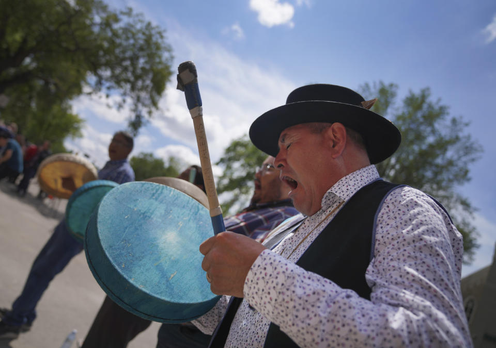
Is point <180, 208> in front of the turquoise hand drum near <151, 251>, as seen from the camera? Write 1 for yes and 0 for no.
0
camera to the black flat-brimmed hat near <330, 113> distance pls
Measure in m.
Somewhere near 0.885m.
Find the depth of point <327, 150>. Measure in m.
Close to 0.867m.
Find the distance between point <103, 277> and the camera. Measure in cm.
It's roughly 75.2cm from the lens.
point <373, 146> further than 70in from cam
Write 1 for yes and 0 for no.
0
